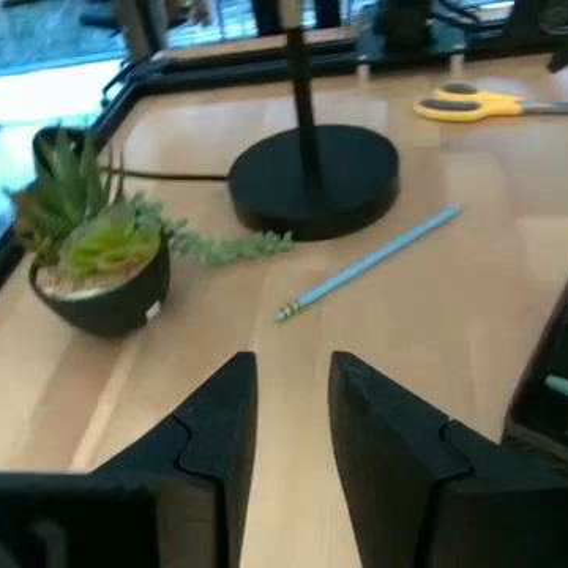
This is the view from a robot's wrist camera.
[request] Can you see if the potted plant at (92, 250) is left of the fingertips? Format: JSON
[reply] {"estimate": true}
